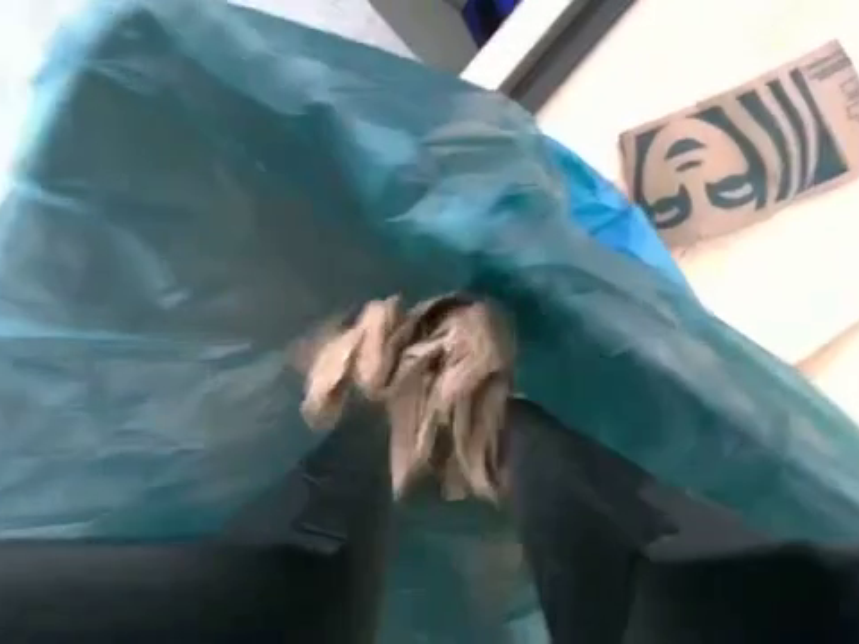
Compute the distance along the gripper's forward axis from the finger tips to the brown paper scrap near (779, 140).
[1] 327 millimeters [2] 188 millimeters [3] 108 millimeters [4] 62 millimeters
2
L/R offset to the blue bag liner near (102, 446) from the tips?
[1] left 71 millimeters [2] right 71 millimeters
1
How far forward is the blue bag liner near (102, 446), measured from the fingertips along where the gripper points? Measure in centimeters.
0.5 centimeters
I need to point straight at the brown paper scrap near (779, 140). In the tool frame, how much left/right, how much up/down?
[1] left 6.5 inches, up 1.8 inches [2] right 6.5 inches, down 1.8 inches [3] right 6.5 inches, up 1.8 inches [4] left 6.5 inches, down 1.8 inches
3
